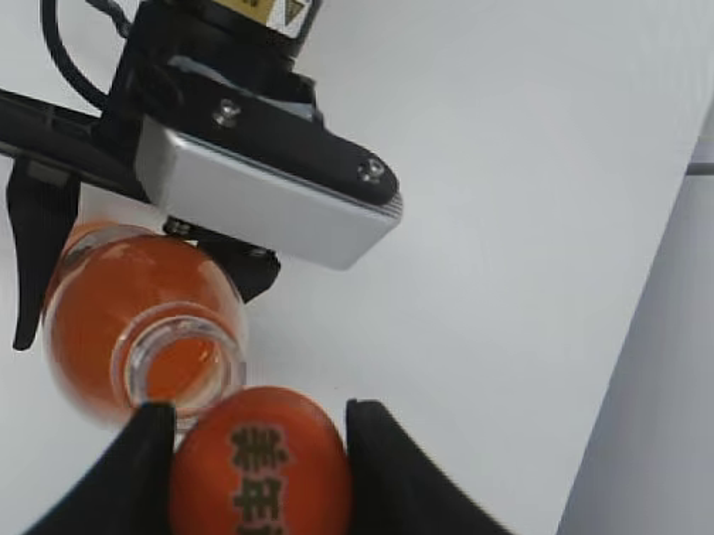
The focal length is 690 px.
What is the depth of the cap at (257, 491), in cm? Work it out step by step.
Actual span ≈ 2.7 cm
Opposite edges: (170, 491), (350, 491)
Span in the image = 350 − 170 = 180 px
Depth = focal length × actual span / span in the image = 690 × 2.7 / 180 = 10.4 cm
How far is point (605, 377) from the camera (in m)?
0.523
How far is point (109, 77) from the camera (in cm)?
36.3
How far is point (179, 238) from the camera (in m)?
0.230
